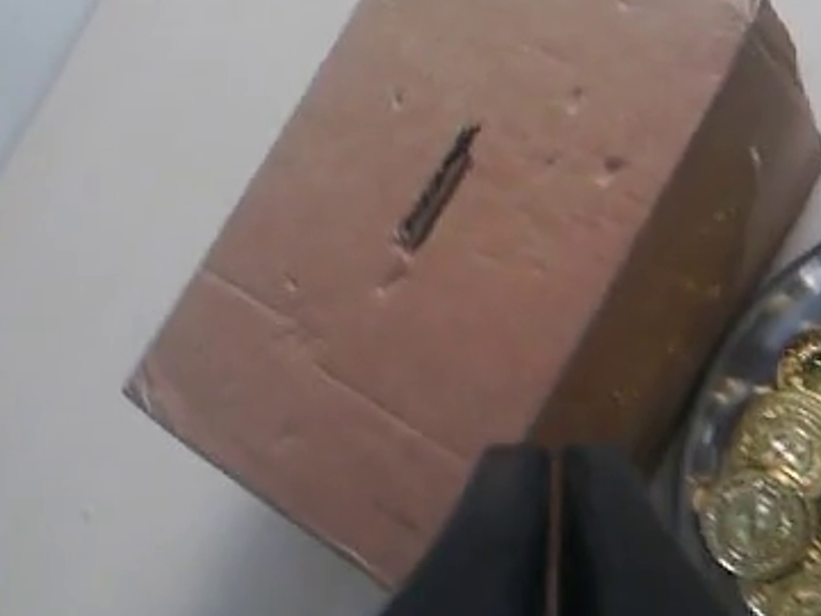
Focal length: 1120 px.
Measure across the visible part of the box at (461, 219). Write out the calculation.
Real size ≈ 15.8 cm
Endpoints: (292, 117), (701, 365)
Size in the image = √((701 − 292)² + (365 − 117)²) = 478 px
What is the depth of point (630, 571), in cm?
8.9
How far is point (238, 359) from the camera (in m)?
0.344
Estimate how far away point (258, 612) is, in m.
0.431
